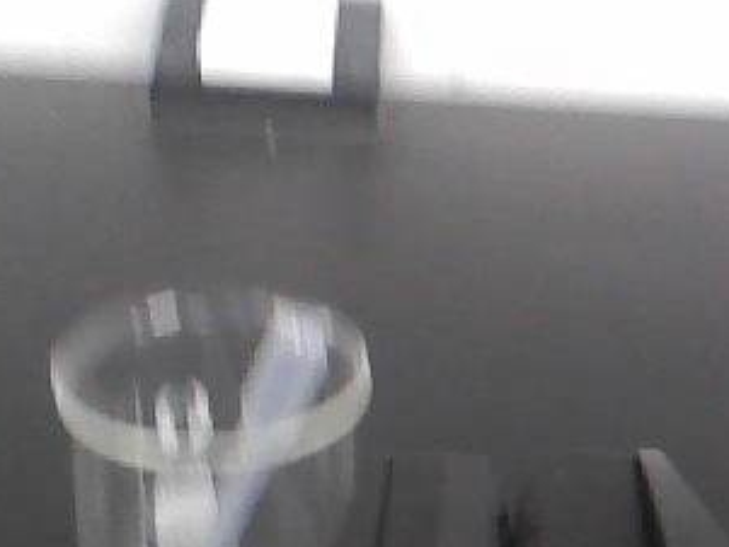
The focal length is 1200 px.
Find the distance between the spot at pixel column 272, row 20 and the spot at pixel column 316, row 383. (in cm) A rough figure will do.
about 53 cm
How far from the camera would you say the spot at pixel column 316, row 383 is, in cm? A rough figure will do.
about 32 cm
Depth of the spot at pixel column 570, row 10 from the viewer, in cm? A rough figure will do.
about 83 cm
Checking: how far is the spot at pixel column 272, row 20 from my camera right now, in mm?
about 808 mm
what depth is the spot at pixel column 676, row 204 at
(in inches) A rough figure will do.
about 27 in
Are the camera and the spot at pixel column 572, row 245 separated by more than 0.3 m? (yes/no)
yes
